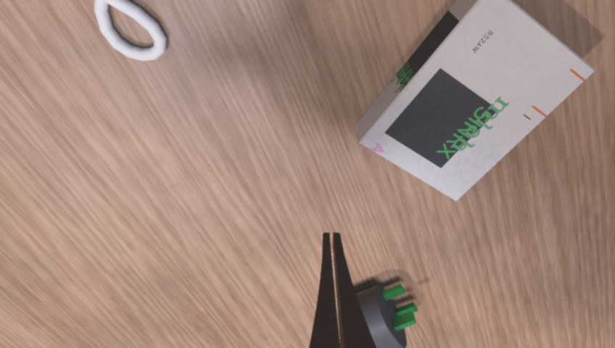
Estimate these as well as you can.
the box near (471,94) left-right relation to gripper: right
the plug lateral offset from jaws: 4.7cm to the right
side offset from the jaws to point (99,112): 12.1cm to the left
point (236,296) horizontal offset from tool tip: 5.9cm to the left
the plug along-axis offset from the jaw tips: 9.2cm
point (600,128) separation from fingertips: 20.1cm
